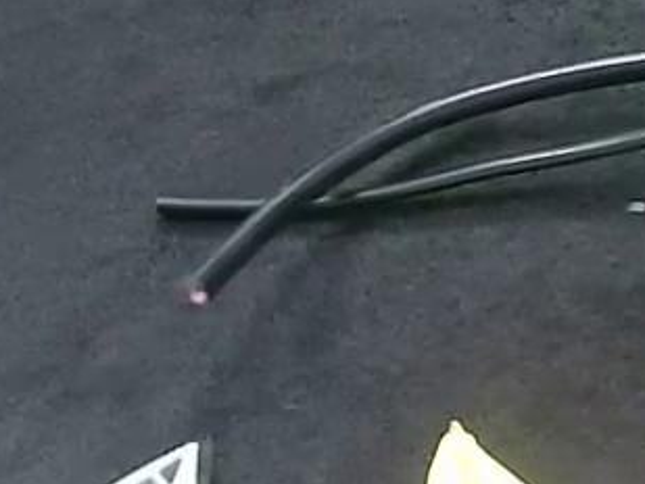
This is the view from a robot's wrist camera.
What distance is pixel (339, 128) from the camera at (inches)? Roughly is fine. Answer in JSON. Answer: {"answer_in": 7}
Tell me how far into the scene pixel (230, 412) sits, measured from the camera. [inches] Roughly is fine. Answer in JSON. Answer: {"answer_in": 6}
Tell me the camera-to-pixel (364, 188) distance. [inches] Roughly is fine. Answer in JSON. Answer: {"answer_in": 7}
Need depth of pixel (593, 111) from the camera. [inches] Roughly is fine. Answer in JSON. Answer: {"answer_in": 7}
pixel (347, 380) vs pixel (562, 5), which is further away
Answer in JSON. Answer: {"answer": "pixel (562, 5)"}
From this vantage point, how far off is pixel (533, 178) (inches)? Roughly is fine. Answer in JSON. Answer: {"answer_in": 7}
